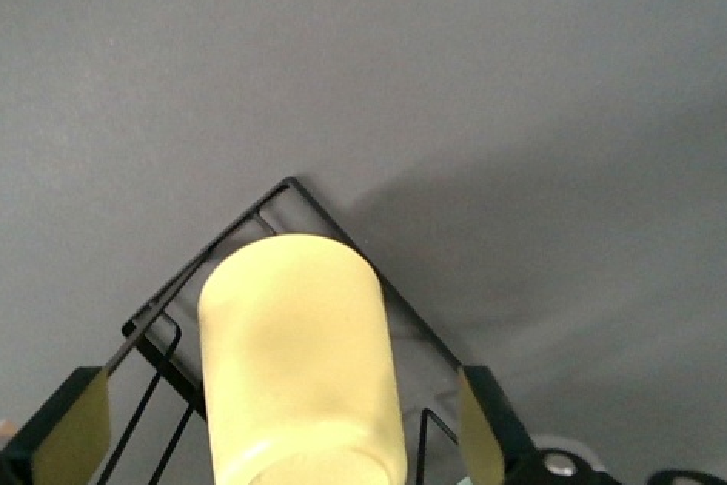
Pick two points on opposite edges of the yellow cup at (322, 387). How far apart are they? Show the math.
Physical span: about 6.2 cm
Endpoints: (206, 401), (395, 379)
Span in the image = sqrt((395 - 206)^2 + (401 - 379)^2) = 190 px
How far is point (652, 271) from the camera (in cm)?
30.1
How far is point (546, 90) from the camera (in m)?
0.288
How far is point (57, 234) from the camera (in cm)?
33.4
